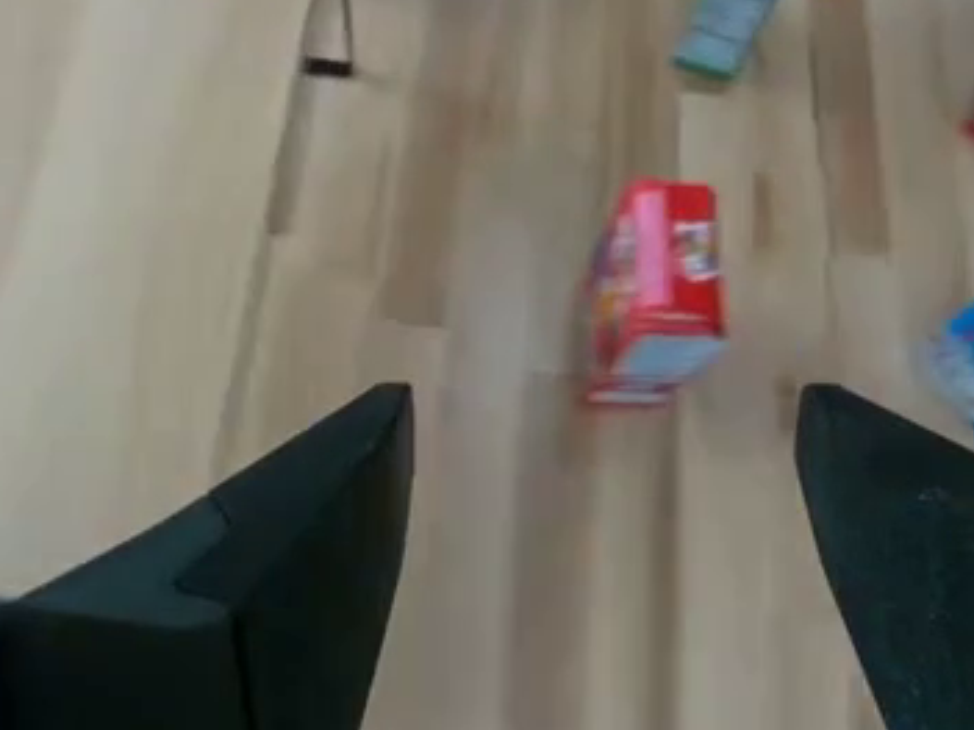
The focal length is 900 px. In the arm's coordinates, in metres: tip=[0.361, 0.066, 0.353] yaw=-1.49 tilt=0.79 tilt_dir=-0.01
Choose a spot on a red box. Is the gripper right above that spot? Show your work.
Red box: at (661, 287)
Going straight down, the gripper lands at: (489, 627)
Error right in the picture ≈ 0.063 m
Error up in the picture ≈ 0.126 m
Picture right, in the arm's axes = (cos(yaw), sin(yaw)) = (cos(-1.49), sin(-1.49)) = (0.081, -0.997)
Picture up, in the arm's axes = (-sin(yaw), cos(yaw)) = (0.997, 0.081)
Move = error right × picture right + error up × picture up = 0.063 × (0.081, -0.997) + 0.126 × (0.997, 0.081) = (0.131, -0.053) m
Goal = tip + move = (0.361, 0.066) + (0.131, -0.053) = (0.492, 0.013) m
Length of the move = √(0.131² + (-0.053)²) = 0.141 m
Lined up (within 0.02 m)? 0.141 ≥ 0.02, so no
